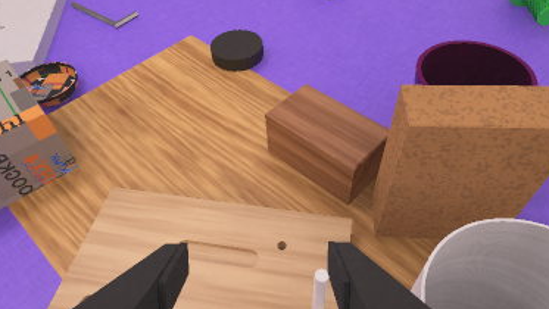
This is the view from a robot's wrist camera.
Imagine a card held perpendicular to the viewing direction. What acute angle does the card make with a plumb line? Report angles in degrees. 49
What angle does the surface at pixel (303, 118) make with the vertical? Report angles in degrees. 90
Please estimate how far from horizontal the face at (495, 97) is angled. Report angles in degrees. 0
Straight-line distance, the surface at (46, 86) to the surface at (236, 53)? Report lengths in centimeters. 18
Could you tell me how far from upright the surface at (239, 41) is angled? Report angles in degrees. 90
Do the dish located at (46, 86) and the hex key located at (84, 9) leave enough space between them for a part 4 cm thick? yes
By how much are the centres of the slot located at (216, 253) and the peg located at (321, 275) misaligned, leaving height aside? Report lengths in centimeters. 7
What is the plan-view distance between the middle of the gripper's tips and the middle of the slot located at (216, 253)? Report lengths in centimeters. 6
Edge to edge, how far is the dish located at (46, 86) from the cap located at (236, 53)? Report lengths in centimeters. 13
